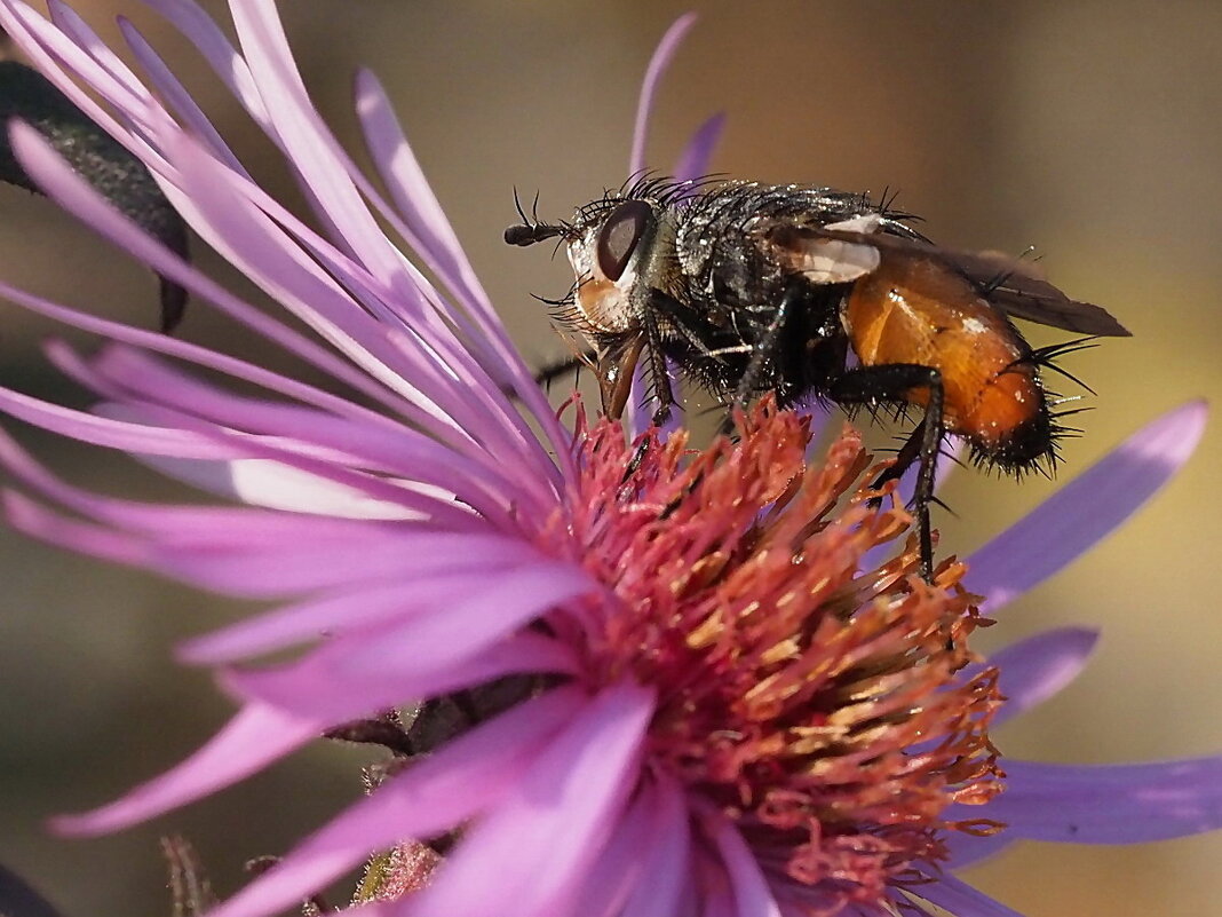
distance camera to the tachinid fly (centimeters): 4
